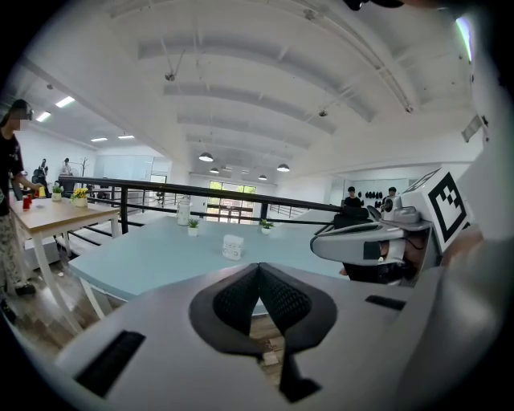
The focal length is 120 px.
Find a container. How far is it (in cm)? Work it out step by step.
Position in the image: (234, 247)
Opposite edges: (222, 246), (243, 249)
Size in pixels = sqrt((243 - 222)^2 + (249 - 246)^2) = 21 px
Real size ≈ 7.8 cm
Distance from the camera = focal length * real size / size in pixels = 120 * 7.8 / 21 = 44.6 cm
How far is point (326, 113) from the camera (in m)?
1.987
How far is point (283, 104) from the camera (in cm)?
296.0
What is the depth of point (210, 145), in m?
5.434
